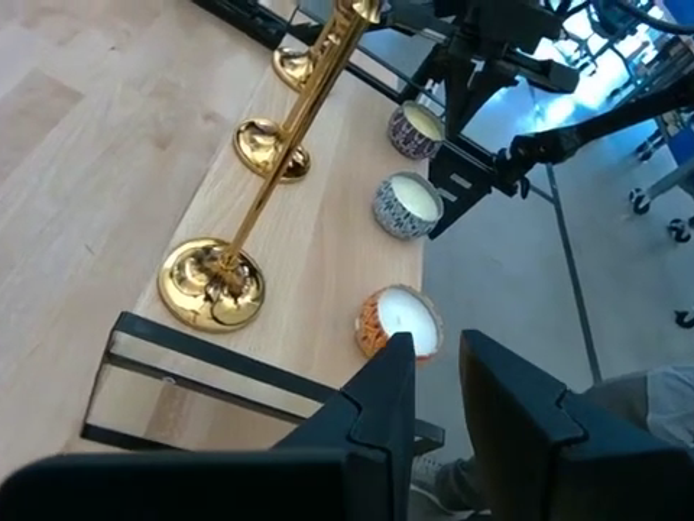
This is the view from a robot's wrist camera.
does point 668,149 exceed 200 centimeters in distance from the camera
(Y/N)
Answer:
Y
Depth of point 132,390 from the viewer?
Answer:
approx. 39.5 centimeters
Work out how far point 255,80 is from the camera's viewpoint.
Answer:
approx. 69.5 centimeters
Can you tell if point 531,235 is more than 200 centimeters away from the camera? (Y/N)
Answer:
Y
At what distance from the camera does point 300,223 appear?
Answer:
approx. 38.1 centimeters
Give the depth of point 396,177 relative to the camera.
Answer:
approx. 43.0 centimeters
